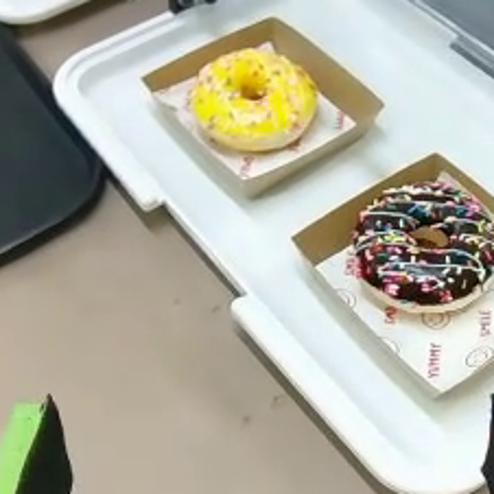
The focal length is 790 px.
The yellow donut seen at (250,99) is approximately 92 millimetres in width.
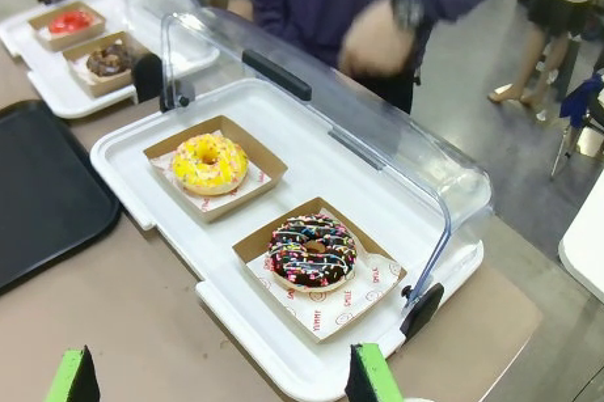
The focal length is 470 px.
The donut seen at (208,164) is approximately 92 millimetres in width.
